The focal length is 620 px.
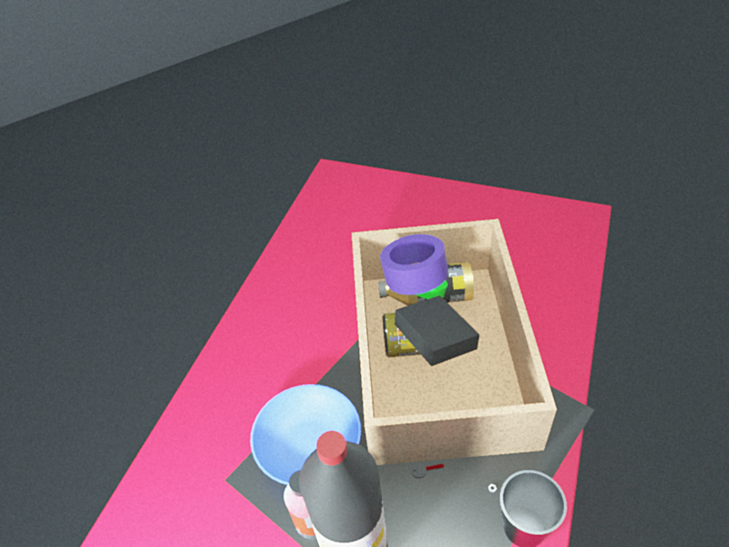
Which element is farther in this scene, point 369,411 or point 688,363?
point 688,363

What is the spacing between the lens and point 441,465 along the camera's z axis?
917 mm

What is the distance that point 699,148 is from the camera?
247.8 cm

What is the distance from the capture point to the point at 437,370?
1.03 meters

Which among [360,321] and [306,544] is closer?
[306,544]

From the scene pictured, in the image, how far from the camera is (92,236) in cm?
238.1

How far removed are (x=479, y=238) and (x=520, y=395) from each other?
0.944ft

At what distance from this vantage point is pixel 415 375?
3.362 ft

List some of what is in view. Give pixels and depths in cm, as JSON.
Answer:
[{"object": "box", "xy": [436, 330], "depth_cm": 93.3}, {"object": "cup", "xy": [531, 508], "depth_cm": 86.1}, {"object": "bowl", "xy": [299, 428], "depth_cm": 97.3}]

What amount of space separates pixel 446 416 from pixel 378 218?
554 mm

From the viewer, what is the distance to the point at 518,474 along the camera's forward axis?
811 millimetres

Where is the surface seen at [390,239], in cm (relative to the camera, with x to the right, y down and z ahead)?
(4.6, -6.1, 109.5)

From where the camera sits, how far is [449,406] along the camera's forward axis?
982 mm

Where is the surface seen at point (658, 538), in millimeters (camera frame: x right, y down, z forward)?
(714, 643, 1500)

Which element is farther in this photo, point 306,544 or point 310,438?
point 310,438

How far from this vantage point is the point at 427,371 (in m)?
1.03

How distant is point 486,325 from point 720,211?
160.0cm

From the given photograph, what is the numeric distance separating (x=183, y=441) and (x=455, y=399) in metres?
0.44
